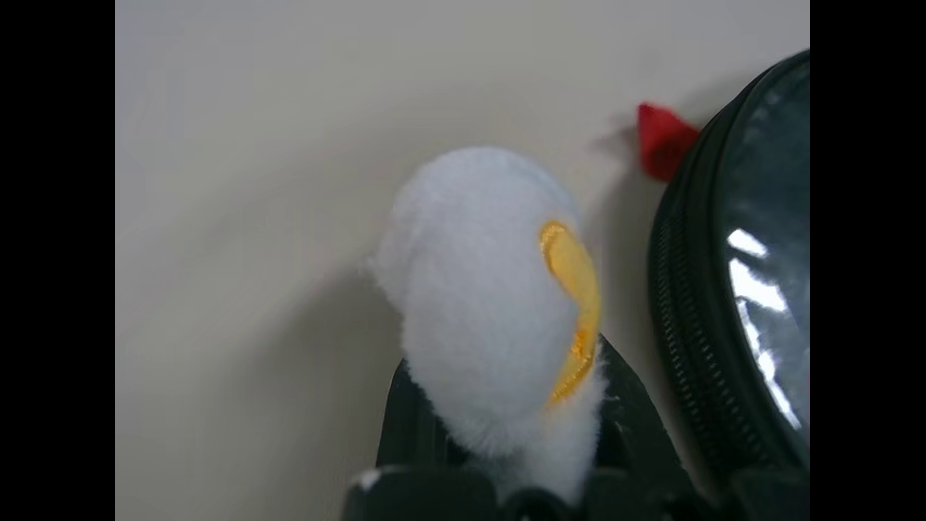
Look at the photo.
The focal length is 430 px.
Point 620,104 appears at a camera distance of 0.159 metres.
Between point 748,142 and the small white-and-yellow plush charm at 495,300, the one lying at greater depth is point 748,142.
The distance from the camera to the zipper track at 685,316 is 0.108 metres.
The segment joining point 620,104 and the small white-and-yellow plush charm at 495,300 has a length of 0.132 metres.
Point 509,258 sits 0.061 metres from the camera.
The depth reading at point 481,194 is 0.067 metres.
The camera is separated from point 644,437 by 0.062 metres.
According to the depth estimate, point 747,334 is 0.099 metres from the camera.
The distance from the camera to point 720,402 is 0.099 metres.
